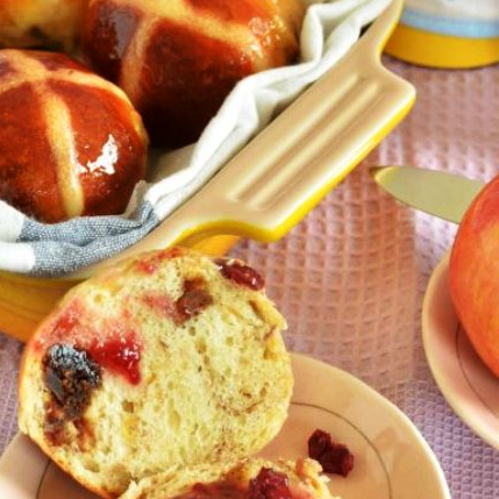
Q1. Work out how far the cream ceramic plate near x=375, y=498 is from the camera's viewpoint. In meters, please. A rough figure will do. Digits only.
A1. 0.53

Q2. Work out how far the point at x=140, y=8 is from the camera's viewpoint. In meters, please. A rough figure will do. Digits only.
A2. 0.65

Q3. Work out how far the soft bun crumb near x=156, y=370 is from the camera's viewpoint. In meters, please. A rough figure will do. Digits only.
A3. 0.55

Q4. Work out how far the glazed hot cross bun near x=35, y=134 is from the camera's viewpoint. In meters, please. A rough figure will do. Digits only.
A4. 0.60

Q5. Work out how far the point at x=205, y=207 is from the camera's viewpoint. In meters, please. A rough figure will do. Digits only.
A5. 0.60

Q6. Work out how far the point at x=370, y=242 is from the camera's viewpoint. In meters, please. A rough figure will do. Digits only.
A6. 0.65

